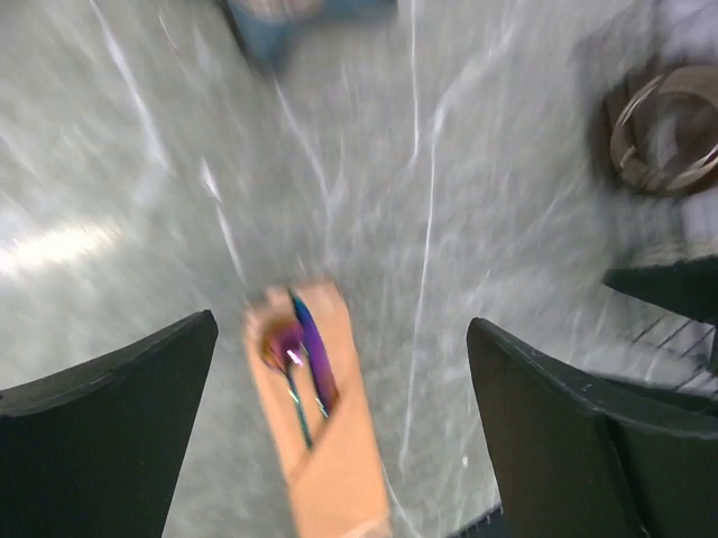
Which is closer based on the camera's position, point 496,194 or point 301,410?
point 301,410

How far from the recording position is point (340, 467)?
0.39 metres

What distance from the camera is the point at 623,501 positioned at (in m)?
0.06

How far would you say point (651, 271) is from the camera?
0.30 m

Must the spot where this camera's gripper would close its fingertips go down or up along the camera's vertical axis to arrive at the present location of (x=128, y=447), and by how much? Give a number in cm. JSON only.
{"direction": "down", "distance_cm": 2.0}

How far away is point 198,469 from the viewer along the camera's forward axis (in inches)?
14.08

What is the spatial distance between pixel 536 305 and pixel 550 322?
1.20 inches

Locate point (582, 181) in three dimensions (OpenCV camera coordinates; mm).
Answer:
(271, -109, 524)

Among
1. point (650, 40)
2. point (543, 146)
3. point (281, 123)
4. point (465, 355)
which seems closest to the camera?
point (281, 123)

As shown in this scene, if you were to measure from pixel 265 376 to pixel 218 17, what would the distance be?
0.29 metres

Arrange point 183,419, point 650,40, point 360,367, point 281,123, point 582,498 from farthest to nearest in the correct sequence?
point 650,40 > point 360,367 > point 281,123 > point 183,419 > point 582,498

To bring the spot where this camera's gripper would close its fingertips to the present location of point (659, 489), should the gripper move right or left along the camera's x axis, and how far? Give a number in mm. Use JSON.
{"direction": "right", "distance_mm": 45}

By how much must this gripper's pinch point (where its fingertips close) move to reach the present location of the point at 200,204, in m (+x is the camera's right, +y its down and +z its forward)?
(-0.119, -0.071, 0.198)

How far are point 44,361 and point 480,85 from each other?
459mm

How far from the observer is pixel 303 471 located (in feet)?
1.23

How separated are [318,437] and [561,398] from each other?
13.04 inches

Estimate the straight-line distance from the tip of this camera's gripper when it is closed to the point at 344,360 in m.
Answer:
0.25

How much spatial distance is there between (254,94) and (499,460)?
1.105ft

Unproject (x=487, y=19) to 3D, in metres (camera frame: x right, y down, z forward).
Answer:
(0.135, -0.263, 0.453)

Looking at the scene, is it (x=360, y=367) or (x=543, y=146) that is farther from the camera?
(x=543, y=146)

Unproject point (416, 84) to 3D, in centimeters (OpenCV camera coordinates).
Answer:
(5.7, -18.1, 42.3)

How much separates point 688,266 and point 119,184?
1.302 ft

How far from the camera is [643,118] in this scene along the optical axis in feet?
1.52

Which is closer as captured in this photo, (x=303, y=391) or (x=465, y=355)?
(x=303, y=391)

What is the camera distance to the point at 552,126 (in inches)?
19.63

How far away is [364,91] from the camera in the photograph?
1.315 ft

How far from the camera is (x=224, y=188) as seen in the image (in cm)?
35.5
